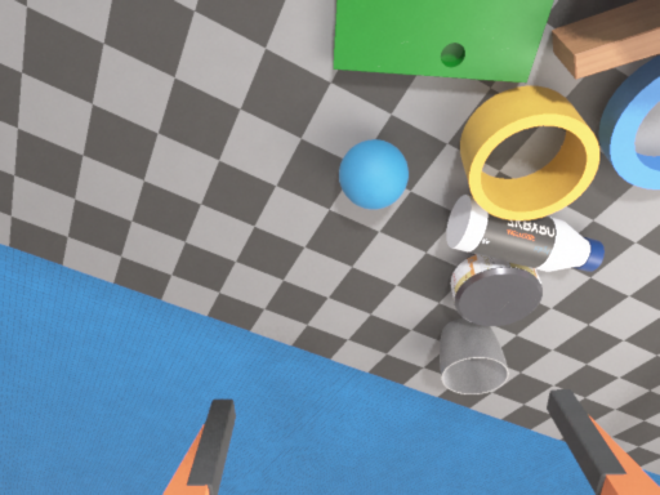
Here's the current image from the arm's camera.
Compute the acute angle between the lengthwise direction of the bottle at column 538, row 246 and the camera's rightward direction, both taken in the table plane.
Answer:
approx. 15 degrees
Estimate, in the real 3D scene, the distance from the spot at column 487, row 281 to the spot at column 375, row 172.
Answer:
approx. 173 mm
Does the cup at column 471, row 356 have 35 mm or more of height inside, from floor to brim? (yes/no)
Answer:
yes
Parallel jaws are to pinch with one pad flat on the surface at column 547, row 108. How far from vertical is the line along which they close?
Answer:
approx. 88 degrees
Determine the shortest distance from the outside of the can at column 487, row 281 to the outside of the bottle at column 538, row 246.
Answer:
approx. 6 mm
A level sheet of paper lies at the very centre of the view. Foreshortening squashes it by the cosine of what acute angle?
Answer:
approx. 42 degrees
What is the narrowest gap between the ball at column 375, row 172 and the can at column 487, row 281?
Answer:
approx. 121 mm
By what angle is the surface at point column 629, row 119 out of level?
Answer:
approx. 1 degree
